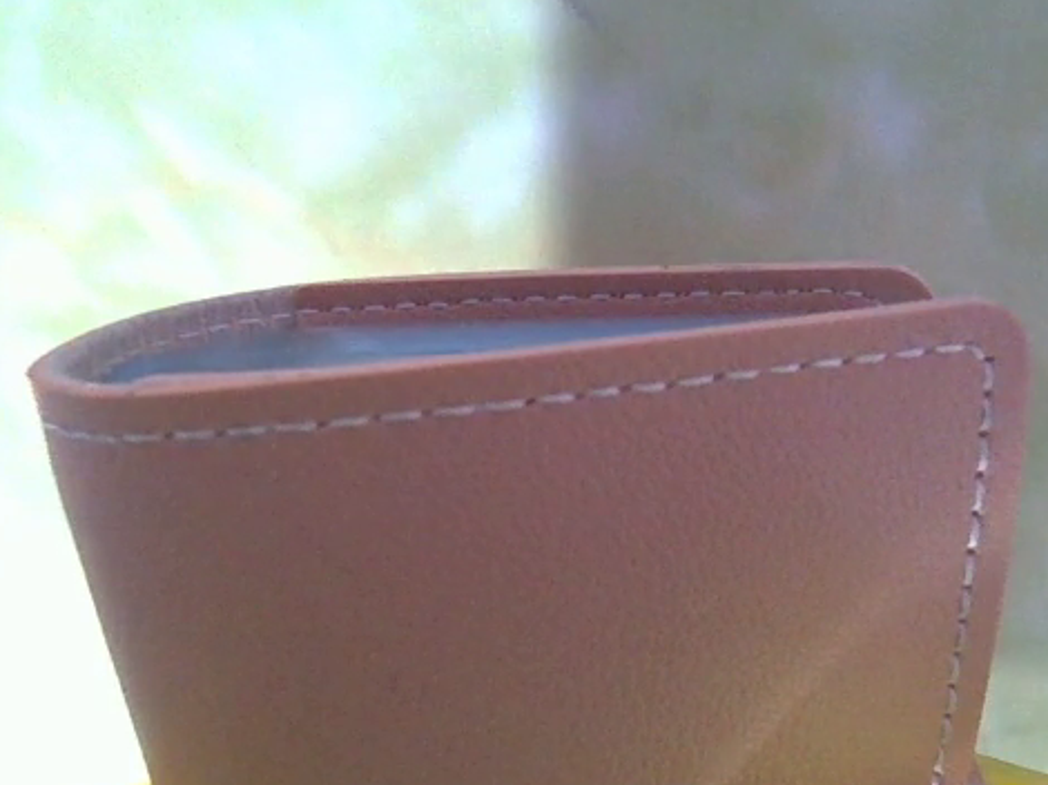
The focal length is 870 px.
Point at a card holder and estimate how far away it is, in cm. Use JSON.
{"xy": [536, 641], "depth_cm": 5.8}
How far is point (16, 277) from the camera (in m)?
0.097
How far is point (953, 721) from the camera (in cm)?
6.8
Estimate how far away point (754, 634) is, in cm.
6.1
